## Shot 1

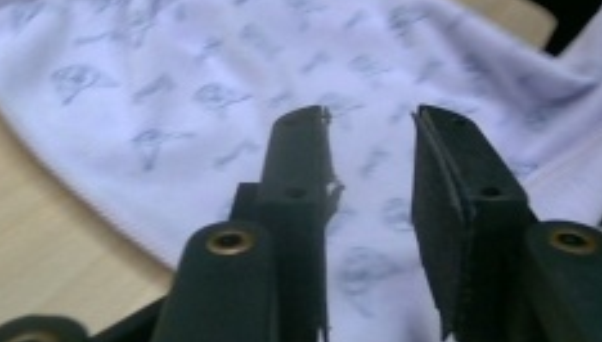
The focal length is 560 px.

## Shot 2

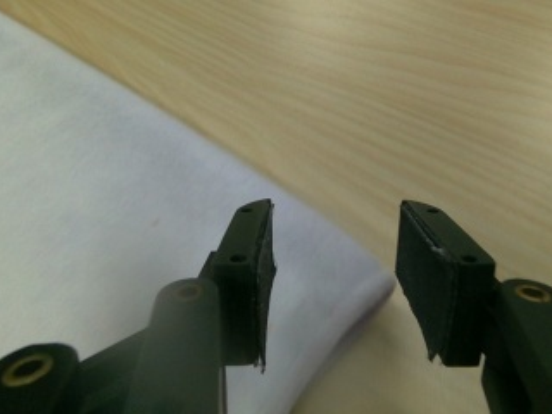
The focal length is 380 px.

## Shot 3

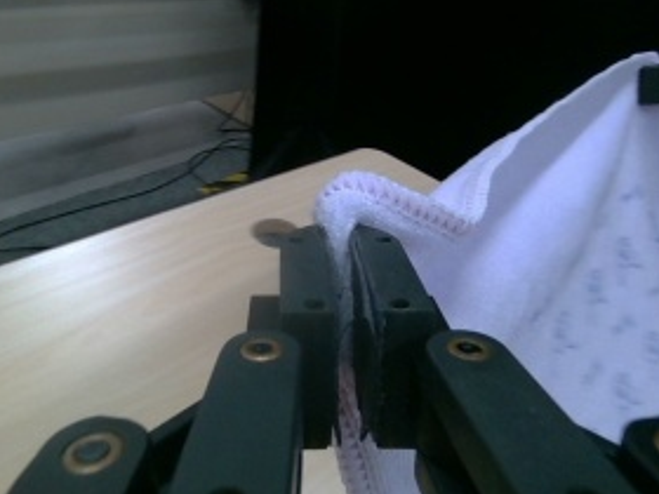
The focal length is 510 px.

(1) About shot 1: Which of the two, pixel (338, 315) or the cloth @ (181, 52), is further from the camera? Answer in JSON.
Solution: {"result": "cloth @ (181, 52)"}
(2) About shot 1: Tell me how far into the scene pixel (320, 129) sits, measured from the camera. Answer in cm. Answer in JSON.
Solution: {"result_cm": 9.9}
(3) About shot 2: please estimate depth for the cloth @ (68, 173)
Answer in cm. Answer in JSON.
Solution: {"result_cm": 19.1}
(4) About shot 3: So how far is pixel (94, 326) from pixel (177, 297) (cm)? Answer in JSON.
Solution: {"result_cm": 6.6}
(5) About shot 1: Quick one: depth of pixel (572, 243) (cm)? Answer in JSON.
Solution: {"result_cm": 7.1}
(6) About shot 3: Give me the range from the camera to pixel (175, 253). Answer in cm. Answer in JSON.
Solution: {"result_cm": 44.2}
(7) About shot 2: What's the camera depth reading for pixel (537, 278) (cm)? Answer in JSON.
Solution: {"result_cm": 13.5}
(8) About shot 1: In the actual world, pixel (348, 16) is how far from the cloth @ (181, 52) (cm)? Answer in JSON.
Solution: {"result_cm": 13.2}
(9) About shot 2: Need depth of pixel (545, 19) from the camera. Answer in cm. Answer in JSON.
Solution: {"result_cm": 20.1}
